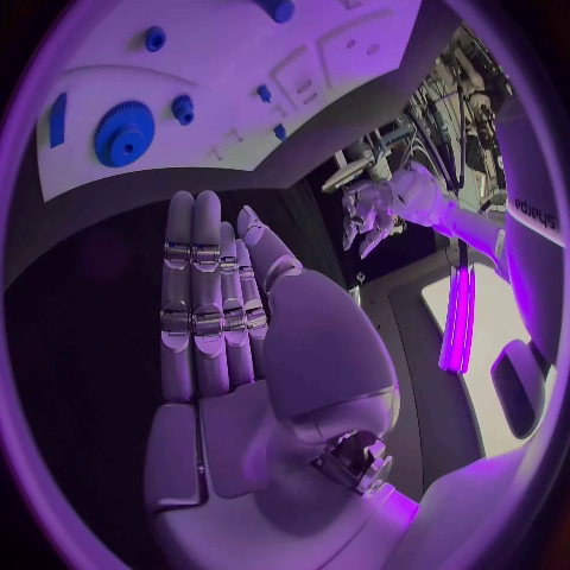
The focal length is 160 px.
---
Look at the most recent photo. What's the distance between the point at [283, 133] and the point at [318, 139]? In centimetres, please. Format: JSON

{"estimate_cm": 21.8}

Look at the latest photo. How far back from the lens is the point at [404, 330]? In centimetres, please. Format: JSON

{"estimate_cm": 160.7}

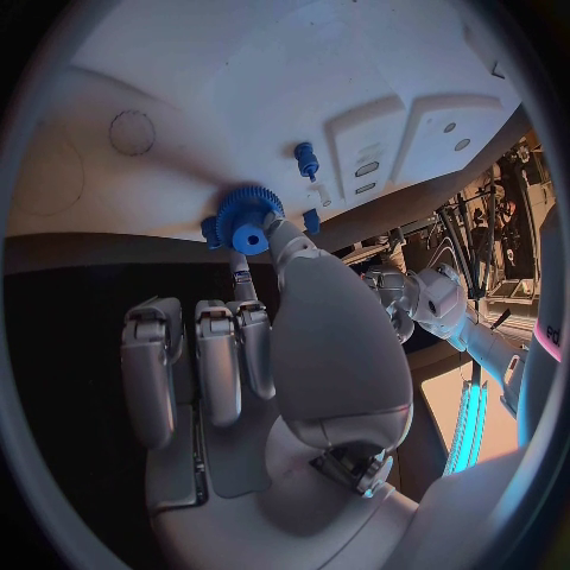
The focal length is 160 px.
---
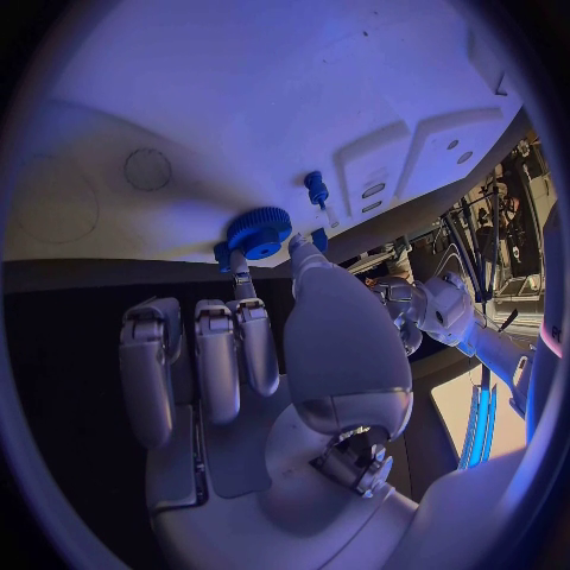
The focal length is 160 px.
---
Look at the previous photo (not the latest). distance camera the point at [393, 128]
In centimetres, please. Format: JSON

{"estimate_cm": 7.4}

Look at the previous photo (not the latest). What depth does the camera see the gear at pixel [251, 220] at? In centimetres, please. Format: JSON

{"estimate_cm": 12.1}

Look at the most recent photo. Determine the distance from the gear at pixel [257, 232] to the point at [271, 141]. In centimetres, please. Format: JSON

{"estimate_cm": 6.5}

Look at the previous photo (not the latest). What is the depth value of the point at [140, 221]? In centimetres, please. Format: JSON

{"estimate_cm": 9.5}

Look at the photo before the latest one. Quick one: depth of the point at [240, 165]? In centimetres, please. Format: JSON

{"estimate_cm": 9.3}

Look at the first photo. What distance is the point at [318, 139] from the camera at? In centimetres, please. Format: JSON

{"estimate_cm": 38.8}

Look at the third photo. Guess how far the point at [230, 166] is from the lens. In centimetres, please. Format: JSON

{"estimate_cm": 7.3}

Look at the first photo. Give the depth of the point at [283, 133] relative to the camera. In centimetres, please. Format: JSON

{"estimate_cm": 24.1}

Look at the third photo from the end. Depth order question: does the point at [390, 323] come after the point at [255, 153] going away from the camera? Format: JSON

{"estimate": true}

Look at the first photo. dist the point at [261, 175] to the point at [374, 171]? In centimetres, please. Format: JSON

{"estimate_cm": 161.7}

